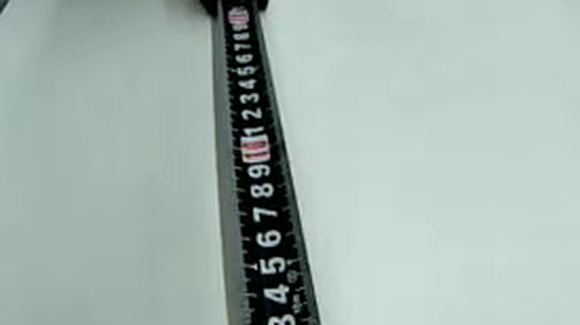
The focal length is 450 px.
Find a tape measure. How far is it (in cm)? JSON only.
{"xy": [271, 285], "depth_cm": 13.8}
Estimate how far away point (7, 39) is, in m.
0.254
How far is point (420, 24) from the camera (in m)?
0.254
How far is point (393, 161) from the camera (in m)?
0.186
